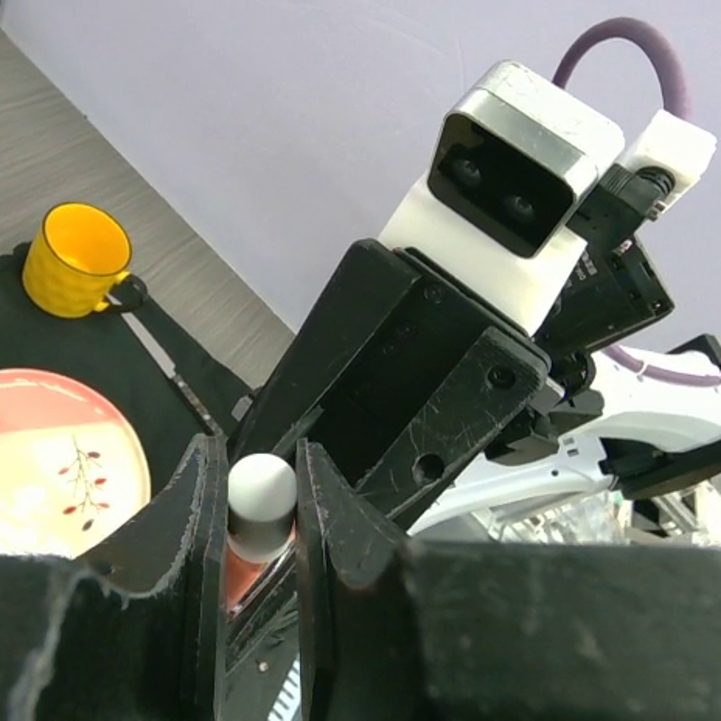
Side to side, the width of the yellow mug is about 4 inches.
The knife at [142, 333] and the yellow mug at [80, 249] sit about 5 inches from each other.
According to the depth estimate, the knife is 27 inches from the camera.
